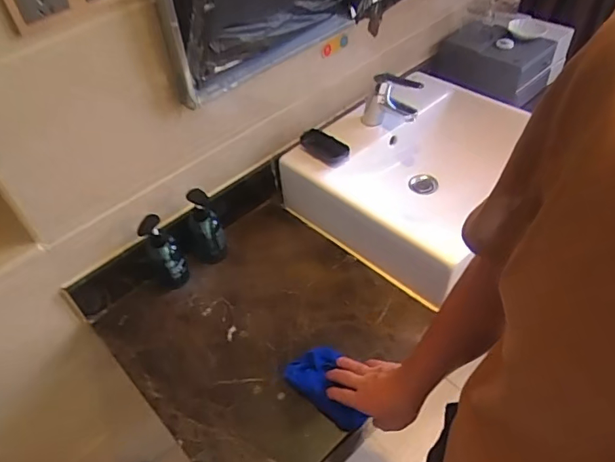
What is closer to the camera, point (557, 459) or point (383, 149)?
point (557, 459)

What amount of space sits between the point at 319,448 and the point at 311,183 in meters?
0.499

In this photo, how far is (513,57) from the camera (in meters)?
1.255

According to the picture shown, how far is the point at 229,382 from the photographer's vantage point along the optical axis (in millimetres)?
814

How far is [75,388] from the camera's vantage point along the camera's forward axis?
103.8 centimetres

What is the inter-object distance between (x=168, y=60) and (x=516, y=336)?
27.16 inches

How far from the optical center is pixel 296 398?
781 millimetres

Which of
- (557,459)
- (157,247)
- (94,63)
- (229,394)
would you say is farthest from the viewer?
(157,247)

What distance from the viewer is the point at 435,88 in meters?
1.192

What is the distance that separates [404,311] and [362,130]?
1.361 feet

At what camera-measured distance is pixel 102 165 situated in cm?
80.0

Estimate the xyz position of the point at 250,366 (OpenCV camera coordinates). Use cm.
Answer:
(-10.2, 24.0, 83.4)

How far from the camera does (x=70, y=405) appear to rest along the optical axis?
1057 millimetres

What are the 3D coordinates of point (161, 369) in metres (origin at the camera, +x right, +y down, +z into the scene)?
(-0.262, 0.249, 0.838)

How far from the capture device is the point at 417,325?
0.884 meters

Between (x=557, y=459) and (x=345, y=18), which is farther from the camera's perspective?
(x=345, y=18)

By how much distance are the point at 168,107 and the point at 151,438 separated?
0.961m

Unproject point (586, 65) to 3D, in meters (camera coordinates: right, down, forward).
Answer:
(0.160, -0.095, 0.290)

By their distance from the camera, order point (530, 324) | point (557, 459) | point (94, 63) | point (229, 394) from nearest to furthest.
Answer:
point (557, 459)
point (530, 324)
point (94, 63)
point (229, 394)

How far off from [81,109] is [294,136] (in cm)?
49.4

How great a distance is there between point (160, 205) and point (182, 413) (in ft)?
1.293

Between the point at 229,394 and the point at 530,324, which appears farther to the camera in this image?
the point at 229,394

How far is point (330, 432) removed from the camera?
748mm
